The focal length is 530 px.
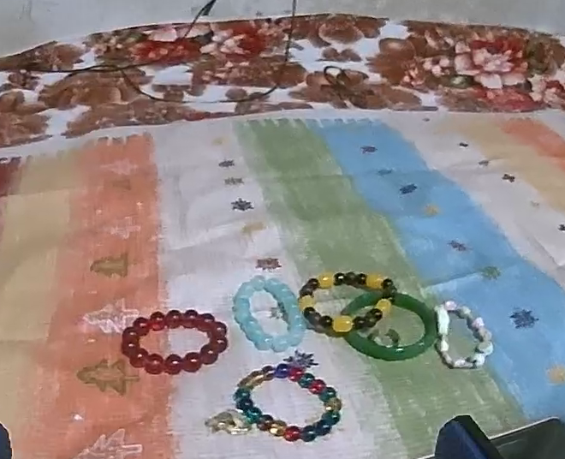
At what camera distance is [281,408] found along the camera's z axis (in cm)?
31.9

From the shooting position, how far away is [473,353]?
368mm

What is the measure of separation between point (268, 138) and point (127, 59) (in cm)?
45.6

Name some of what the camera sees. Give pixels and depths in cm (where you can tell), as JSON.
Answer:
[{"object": "red bead bracelet", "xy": [175, 343]}, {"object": "white stone bracelet", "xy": [464, 335]}, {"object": "multicoloured bracelet", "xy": [287, 403]}, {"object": "striped cloth", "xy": [60, 363], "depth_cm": 34.3}, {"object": "pale blue bracelet", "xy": [267, 313]}, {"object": "green bangle", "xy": [389, 339]}]

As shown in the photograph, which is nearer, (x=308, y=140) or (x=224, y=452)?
(x=224, y=452)

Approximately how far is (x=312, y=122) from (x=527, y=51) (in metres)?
0.618

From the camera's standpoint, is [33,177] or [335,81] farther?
[335,81]

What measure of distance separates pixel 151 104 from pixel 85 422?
2.072 ft

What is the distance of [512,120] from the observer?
84.1 cm

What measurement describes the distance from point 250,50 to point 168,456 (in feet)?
2.966

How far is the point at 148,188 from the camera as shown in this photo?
22.86 inches

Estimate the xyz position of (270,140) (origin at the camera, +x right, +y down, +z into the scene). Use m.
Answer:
(-0.015, -0.119, 0.700)

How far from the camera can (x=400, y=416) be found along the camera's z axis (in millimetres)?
315

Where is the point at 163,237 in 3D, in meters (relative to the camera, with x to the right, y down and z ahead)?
(-0.113, 0.007, 0.490)

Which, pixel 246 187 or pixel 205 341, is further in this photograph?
pixel 246 187

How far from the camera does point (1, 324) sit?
0.375m

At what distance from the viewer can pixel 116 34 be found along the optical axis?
1.049 meters

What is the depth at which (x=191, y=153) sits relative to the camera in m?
0.666
